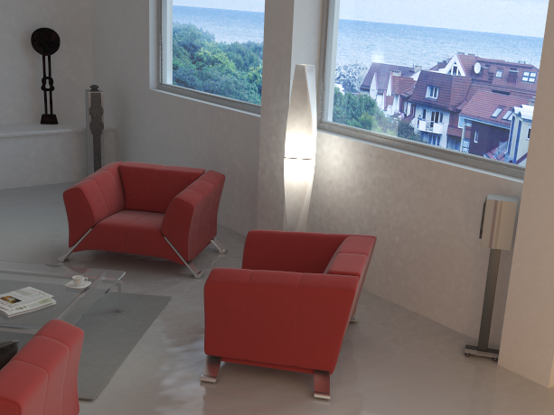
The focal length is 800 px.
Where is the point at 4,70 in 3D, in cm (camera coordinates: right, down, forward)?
(-320, -161, 959)

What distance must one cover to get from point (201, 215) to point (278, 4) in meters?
1.88

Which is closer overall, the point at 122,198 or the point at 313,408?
the point at 313,408

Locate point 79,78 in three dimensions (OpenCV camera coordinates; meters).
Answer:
(-2.46, -1.62, 10.16)

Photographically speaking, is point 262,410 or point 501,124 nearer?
point 262,410

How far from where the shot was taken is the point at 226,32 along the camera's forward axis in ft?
26.2

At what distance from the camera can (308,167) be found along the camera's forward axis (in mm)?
6421

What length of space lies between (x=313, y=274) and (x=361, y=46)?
246 cm

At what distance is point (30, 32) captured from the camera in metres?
9.67

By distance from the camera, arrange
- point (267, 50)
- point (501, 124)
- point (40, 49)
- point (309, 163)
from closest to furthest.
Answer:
point (501, 124)
point (309, 163)
point (267, 50)
point (40, 49)

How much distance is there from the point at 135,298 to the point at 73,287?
74cm

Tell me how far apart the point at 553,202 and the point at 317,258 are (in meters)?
1.62

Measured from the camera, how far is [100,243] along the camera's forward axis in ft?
22.2

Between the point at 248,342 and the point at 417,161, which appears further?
the point at 417,161

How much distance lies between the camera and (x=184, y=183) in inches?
284

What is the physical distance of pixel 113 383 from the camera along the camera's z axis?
4823 millimetres

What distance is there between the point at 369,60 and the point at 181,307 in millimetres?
2442

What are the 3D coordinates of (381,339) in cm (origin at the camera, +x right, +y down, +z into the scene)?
(74, 94, 563)

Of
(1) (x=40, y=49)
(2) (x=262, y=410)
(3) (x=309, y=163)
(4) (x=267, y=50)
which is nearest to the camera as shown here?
(2) (x=262, y=410)

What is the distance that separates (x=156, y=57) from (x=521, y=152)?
4932 mm

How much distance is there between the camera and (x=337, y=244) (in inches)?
218

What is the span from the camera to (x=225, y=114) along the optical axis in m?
7.94

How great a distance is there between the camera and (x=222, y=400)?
468 cm
